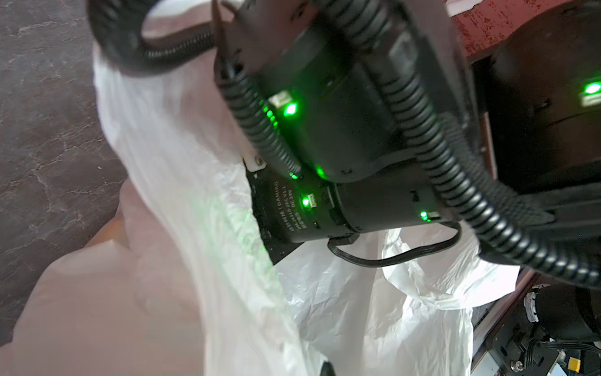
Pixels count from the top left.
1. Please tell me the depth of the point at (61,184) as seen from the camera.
The point at (61,184) sits about 11.9 inches away.
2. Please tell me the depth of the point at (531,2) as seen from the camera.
The point at (531,2) sits about 20.2 inches away.
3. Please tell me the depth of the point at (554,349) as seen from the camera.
The point at (554,349) sits about 13.4 inches away.
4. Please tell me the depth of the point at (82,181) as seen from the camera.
The point at (82,181) sits about 12.1 inches away.
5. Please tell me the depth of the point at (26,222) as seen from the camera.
The point at (26,222) sits about 11.0 inches away.
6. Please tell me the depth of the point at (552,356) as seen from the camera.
The point at (552,356) sits about 13.3 inches away.
